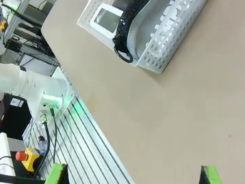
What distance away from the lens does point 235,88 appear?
35.7cm

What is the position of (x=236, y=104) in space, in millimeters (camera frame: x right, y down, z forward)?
(173, 18, 350)

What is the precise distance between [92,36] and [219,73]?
423 mm

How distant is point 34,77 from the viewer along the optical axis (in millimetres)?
906

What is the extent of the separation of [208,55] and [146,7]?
5.51 inches

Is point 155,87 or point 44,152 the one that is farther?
point 44,152

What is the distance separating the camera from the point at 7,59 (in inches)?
108.59

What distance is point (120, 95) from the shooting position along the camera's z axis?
0.55 m

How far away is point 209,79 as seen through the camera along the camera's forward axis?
396 mm

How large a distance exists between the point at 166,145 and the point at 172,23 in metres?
0.21

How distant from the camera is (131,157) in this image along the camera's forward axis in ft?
1.54

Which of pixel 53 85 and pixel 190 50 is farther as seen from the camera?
pixel 53 85

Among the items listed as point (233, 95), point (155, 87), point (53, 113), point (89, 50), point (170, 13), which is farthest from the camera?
point (53, 113)

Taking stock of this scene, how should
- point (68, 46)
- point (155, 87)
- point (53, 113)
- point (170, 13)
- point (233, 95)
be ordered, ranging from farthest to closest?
point (53, 113), point (68, 46), point (155, 87), point (170, 13), point (233, 95)

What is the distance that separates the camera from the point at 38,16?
2326 mm

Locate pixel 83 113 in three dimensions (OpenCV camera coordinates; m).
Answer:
(-0.138, 0.073, 0.863)

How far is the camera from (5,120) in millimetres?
2010

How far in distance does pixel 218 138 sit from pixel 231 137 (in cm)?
2.2

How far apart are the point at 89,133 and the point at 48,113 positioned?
0.23 meters

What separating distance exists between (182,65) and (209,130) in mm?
134

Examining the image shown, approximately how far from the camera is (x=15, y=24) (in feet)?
7.01

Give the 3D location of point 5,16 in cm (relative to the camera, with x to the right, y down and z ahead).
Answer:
(-114.1, -73.2, 216.0)

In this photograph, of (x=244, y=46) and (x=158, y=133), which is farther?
(x=158, y=133)
